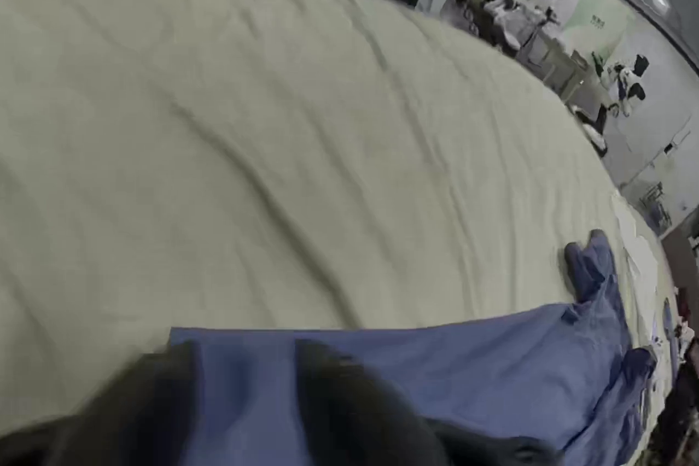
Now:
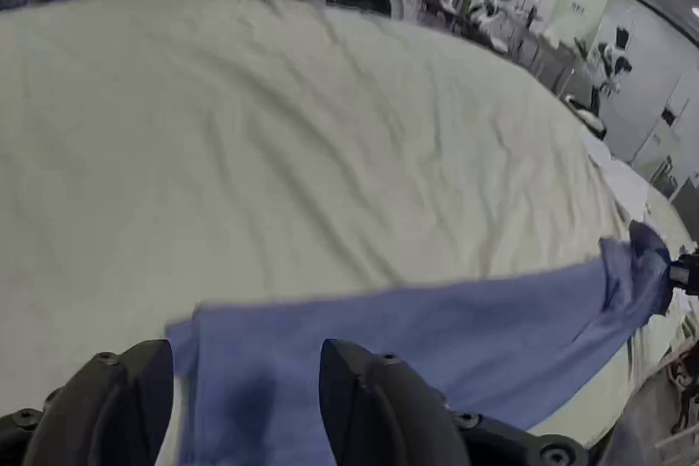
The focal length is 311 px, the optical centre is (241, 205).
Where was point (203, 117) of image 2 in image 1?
[162, 310]
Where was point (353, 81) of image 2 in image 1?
[417, 165]
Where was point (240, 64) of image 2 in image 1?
[242, 126]
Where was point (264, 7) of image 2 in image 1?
out of view
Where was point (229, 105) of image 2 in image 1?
[215, 266]
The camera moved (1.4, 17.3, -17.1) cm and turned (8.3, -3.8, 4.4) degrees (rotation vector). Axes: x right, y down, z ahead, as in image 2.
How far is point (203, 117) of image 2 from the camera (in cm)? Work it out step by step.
Same point in image 1: (162, 310)
Lens distortion: small
With the camera's turn undone = (162, 310) rotated by (-8.3, 3.8, -4.4) degrees = (190, 367)
Parallax in y = 367 − 117 = 250 px
Pixels from centre = 367 − 205 = 162 px
Depth = (focal length × move down − pixels from centre × move ahead) / parallax = (311 × 17.3 − 162 × (-17.1)) / 250 = (5380.3 − (-2770.2)) / 250 = 8150.5 / 250 = 32.6 cm
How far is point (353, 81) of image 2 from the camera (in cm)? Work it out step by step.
Same point in image 1: (417, 165)
Lens distortion: too large to triangulate
Estimated depth ≈ 42.6 cm
